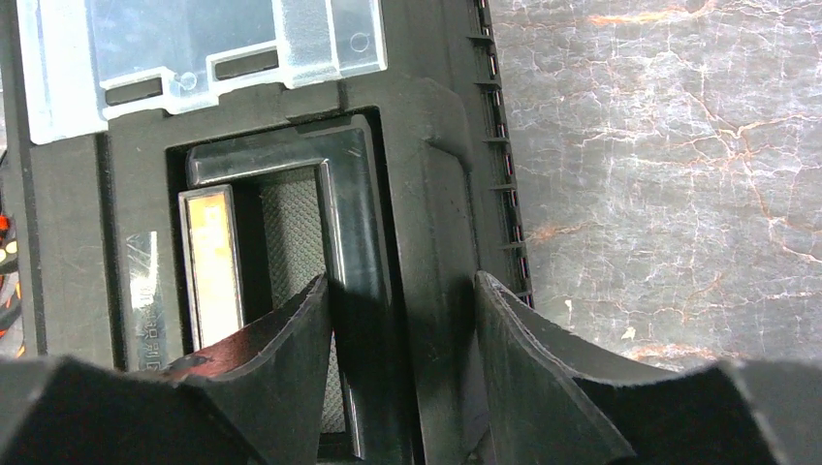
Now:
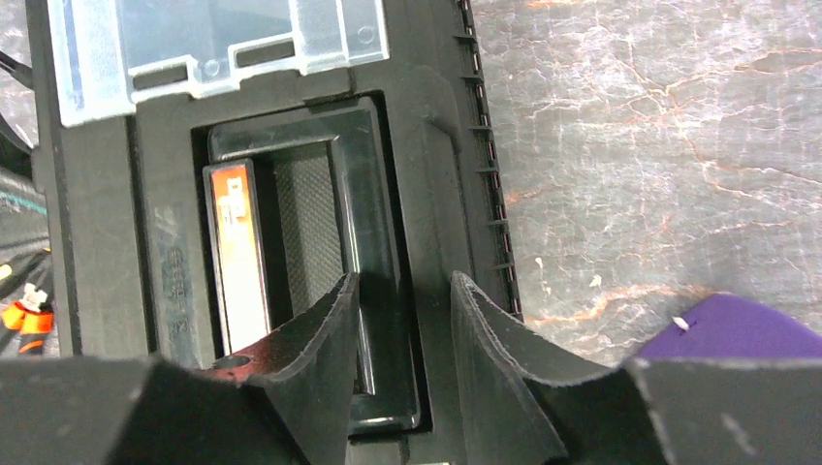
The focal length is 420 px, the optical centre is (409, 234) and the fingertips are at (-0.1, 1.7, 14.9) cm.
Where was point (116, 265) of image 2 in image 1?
[85, 301]
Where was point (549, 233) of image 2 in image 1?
[583, 275]
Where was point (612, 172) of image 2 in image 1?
[662, 217]
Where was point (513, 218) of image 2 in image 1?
[545, 253]
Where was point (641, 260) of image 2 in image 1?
[683, 317]
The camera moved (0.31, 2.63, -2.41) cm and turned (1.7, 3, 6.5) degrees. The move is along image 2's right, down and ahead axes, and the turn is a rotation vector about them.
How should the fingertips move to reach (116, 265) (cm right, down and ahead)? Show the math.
Same point in image 1: (85, 301)
Lens distortion: small
With the camera's turn undone = (85, 301) rotated by (-1.7, -3, -6.5) degrees = (57, 356)
Disparity in y = 356 − 265 = 91 px
Pixels from centre = 356 − 234 = 122 px
Depth = (focal length × move down − pixels from centre × move ahead) ÷ disparity = (420 × 2.63 − 122 × (-2.41)) ÷ 91 = (1104.6 − (-294.02)) ÷ 91 = 1398.62 ÷ 91 = 15.4 cm
Right of the camera = (x − centre x) × depth ÷ focal length = (116 − 409) × 15.4 ÷ 420 = -10.7 cm
Down from the camera = (y − centre y) × depth ÷ focal length = (265 − 234) × 15.4 ÷ 420 = 1.1 cm
From the fingertips = (right, down, depth) − fingertips = (-10.7, 1.1, 15.4) − (-0.1, 1.7, 14.9) = (-10.6, -0.6, 0.5) cm
Between the fingers? no
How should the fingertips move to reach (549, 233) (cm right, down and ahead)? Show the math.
Same point in image 1: (583, 275)
Lens distortion: small
With the camera's turn undone = (583, 275) rotated by (-1.7, -3, -6.5) degrees = (562, 268)
Disparity in y = 268 − 233 = 35 px
Pixels from centre = 268 − 234 = 34 px
Depth = (focal length × move down − pixels from centre × move ahead) ÷ disparity = (420 × 2.63 − 34 × (-2.41)) ÷ 35 = (1104.6 − (-81.94)) ÷ 35 = 1186.54 ÷ 35 = 33.9 cm
Right of the camera = (x − centre x) × depth ÷ focal length = (549 − 409) × 33.9 ÷ 420 = 11.3 cm
Down from the camera = (y − centre y) × depth ÷ focal length = (233 − 234) × 33.9 ÷ 420 = -0.1 cm
From the fingertips = (right, down, depth) − fingertips = (11.3, -0.1, 33.9) − (-0.1, 1.7, 14.9) = (11.4, -1.8, 19.0) cm
Between the fingers? no
